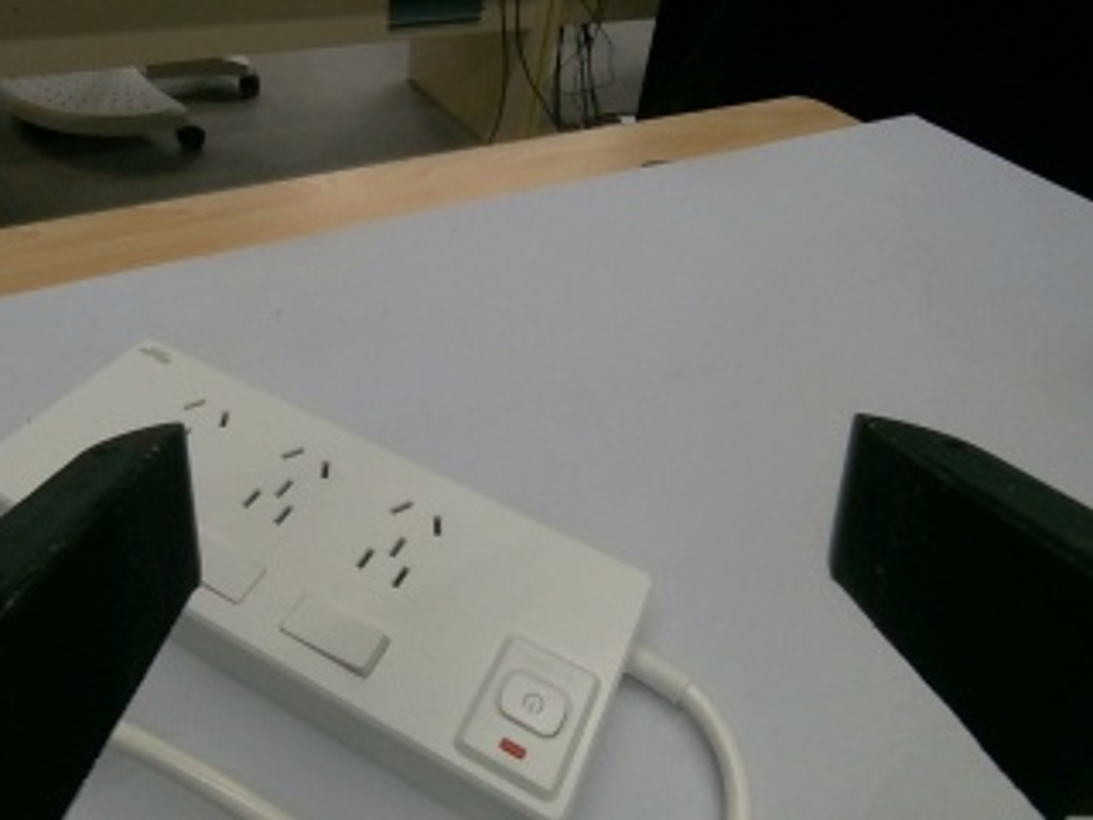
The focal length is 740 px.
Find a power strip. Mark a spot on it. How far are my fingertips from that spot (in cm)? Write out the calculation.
Where the fingertips would meet: pixel (500, 459), depth ~ 11.4 cm
Power strip: pixel (414, 616), depth ~ 21.9 cm
Ahead = object depth - fingertip depth = 21.9 - 11.4 = 10.5 cm
Right of the fingertips ~ -1.6 cm
Down from the fingertips ~ 5.4 cm
Total distance = sqrt(ahead**2 + right**2 + down**2) = sqrt(10.5**2 + (-1.6)**2 + 5.4**2) = 11.9 cm
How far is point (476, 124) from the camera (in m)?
1.81
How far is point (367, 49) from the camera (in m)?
2.23
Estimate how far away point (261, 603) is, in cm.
21.8
